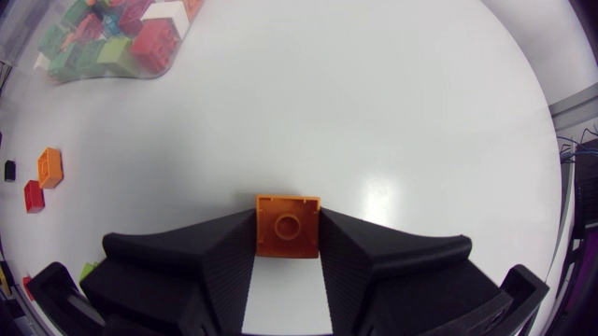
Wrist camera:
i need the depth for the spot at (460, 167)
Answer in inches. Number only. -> 5.6
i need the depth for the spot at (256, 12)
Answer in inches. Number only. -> 6.1
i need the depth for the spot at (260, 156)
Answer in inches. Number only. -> 5.2
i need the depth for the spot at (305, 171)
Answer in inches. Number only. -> 5.2
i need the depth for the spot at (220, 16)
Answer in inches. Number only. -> 6.0
